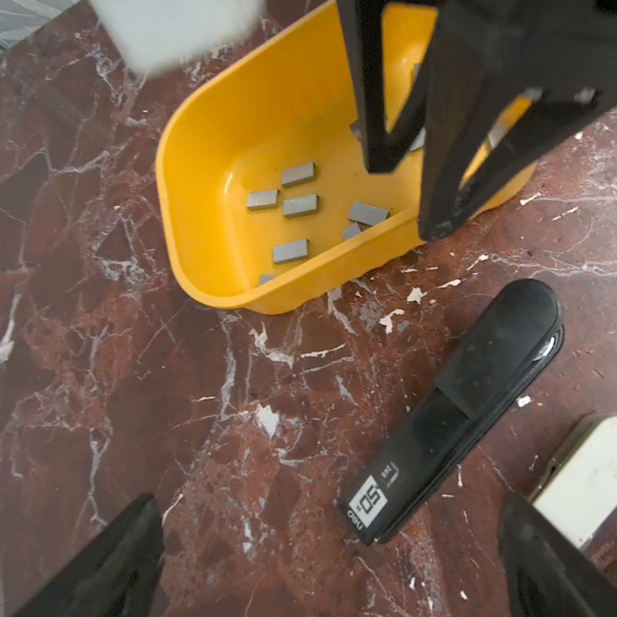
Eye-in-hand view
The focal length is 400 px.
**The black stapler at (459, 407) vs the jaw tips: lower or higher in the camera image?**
Higher

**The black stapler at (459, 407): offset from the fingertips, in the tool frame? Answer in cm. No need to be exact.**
right by 6, down by 4, forward by 8

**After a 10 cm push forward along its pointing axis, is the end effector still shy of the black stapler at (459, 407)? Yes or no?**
No

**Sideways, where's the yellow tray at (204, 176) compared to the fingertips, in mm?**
left by 94

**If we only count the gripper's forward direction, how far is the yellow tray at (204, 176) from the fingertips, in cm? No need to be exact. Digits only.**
26

